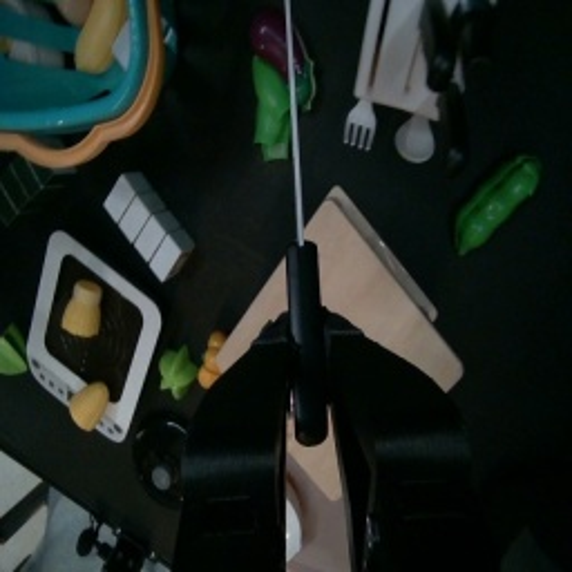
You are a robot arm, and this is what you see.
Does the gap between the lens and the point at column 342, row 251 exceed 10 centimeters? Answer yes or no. Yes.
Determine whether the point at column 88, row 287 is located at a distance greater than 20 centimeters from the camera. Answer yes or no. Yes.
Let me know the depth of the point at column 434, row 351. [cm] Approx. 26.8 centimeters.
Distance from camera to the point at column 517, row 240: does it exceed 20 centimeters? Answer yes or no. Yes.
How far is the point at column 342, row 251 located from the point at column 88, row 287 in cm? Approx. 28.4 centimeters.
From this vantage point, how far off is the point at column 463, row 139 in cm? Approx. 20.2 centimeters.
